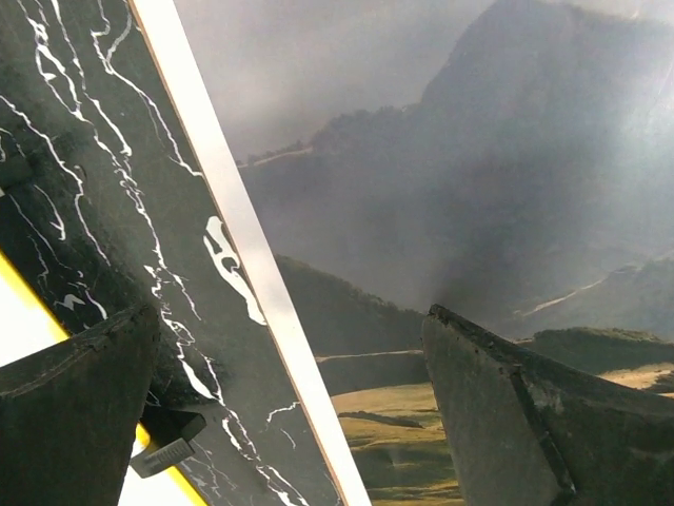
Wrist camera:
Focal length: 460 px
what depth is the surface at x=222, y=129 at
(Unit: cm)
14.5 cm
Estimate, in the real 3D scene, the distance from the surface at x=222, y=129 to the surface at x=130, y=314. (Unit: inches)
2.5 in
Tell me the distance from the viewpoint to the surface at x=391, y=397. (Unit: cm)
18.9 cm
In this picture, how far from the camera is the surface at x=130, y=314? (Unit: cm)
12.6 cm
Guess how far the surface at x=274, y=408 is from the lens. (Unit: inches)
8.7 in
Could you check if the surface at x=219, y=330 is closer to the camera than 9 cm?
no
